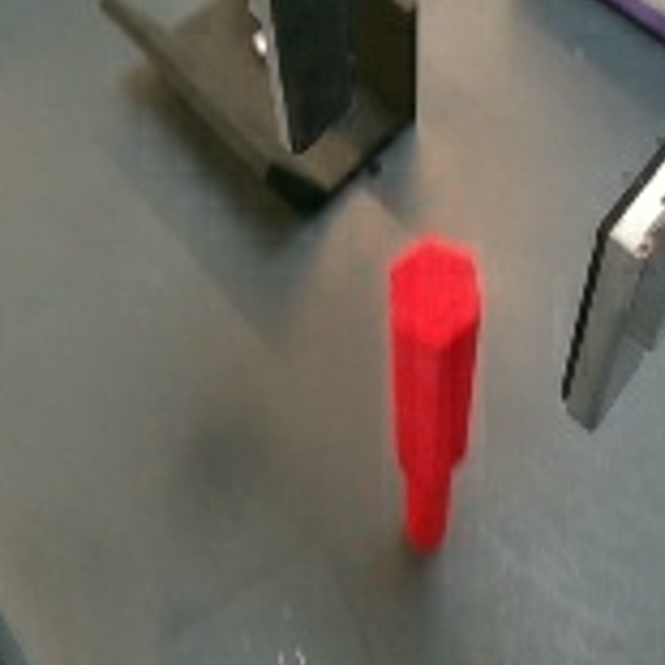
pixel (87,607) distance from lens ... 23cm.
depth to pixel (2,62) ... 36cm.
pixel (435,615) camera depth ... 21cm.
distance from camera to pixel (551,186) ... 29cm.
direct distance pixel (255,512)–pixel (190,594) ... 3cm.
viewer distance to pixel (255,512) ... 24cm.
